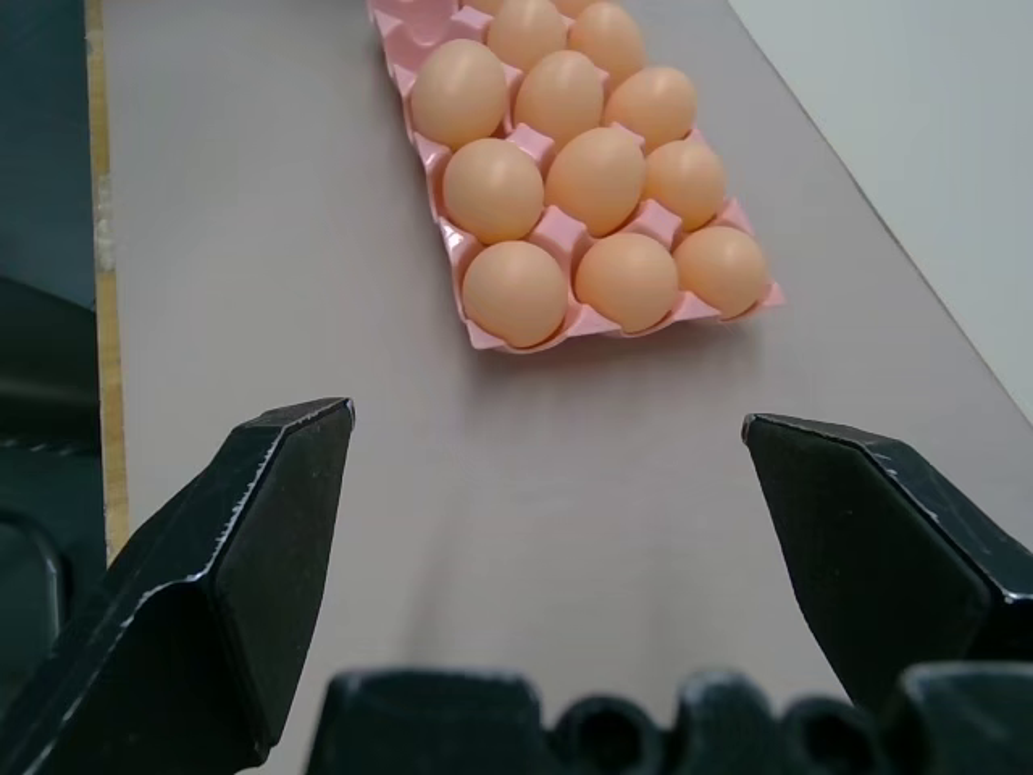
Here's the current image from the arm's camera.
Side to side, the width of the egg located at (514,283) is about 3.7 cm.
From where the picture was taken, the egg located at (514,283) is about 22.2 cm away.
